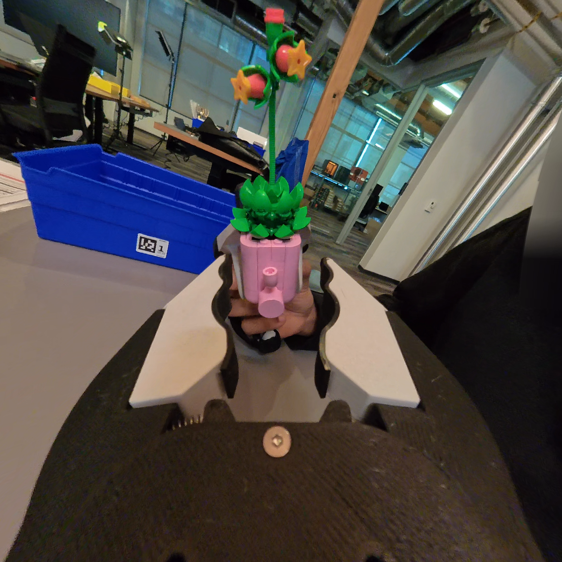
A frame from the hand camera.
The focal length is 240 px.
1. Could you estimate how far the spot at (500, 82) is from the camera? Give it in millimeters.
About 2258 millimeters
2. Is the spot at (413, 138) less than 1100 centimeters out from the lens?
Yes
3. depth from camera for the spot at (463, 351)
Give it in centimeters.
About 25.2 centimeters
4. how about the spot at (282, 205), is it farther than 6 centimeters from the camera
Yes
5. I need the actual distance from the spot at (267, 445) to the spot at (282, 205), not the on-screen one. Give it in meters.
About 0.112 meters
